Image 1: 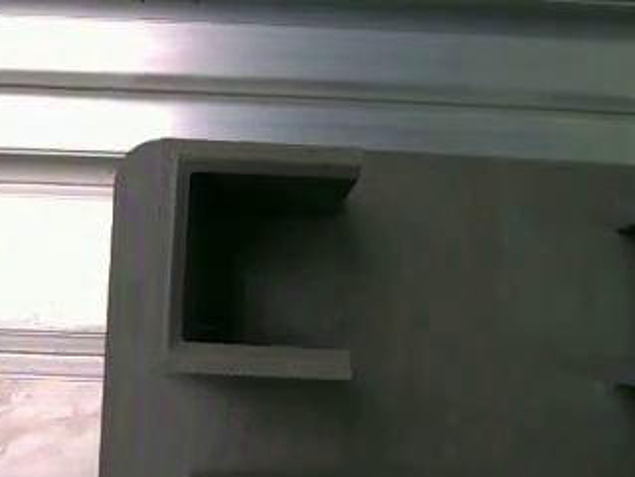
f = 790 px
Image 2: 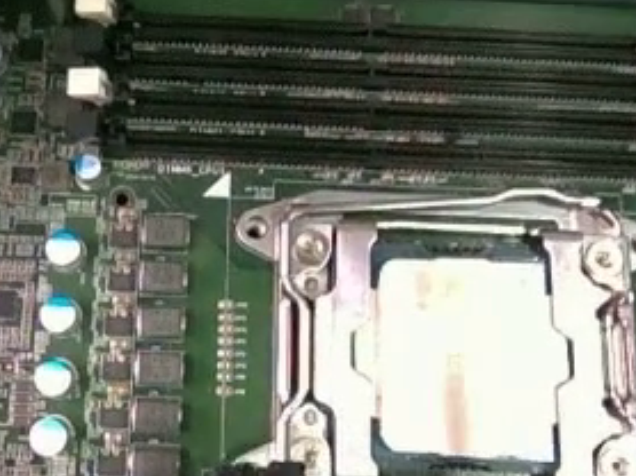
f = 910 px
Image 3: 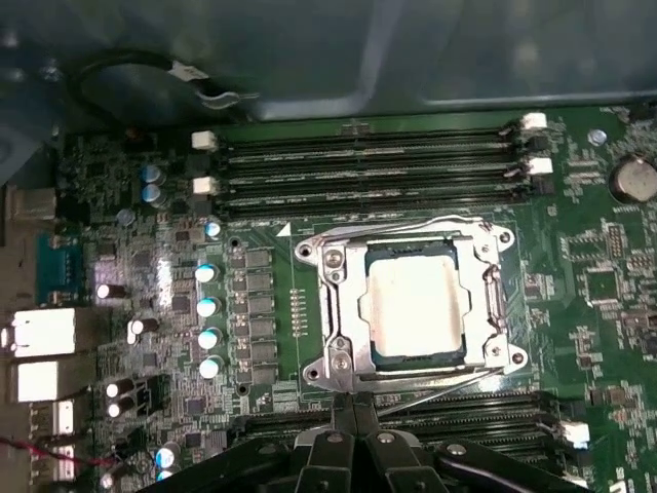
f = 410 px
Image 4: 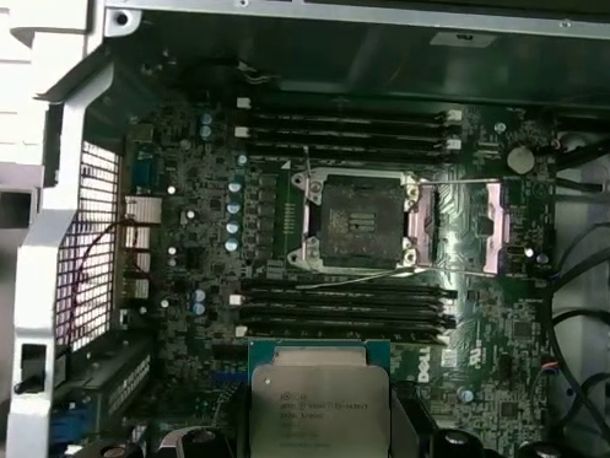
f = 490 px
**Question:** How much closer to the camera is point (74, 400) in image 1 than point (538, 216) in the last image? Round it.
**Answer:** 8 in.

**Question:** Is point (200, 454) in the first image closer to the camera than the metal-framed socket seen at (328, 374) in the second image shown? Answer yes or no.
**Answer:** Yes.

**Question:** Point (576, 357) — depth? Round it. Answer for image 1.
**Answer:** ~7 in.

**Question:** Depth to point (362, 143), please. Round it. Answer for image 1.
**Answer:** ~7 in.

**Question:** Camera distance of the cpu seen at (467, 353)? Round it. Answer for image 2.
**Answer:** ~8 in.

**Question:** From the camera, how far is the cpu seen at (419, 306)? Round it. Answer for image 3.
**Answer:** ~7 in.

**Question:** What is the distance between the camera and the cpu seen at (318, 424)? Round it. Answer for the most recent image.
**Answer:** ~6 in.

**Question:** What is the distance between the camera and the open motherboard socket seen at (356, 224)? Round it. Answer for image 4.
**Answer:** ~14 in.

